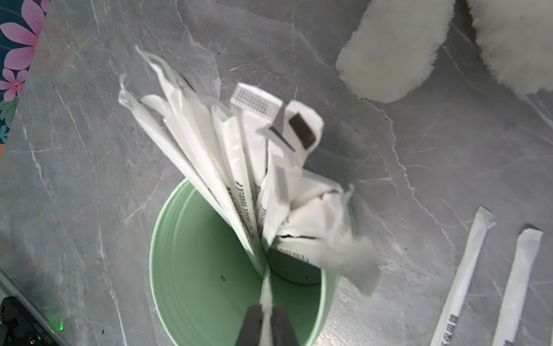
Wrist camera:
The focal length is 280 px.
Please compute the straight-line distance between the point at column 415, row 190 and the point at column 450, row 189. (in m)
About 0.027 m.
Could you estimate how far the point at column 100, row 8 is from the camera in m?
About 0.403 m.
Range to the point at column 450, row 189 in m?
About 0.252 m.
Farther one, the point at column 55, row 158 or the point at column 415, row 190?
The point at column 55, row 158.
Going by depth from the camera, is the point at column 18, row 70 the nearer one relative to the point at column 212, row 75? (yes/no)
No.
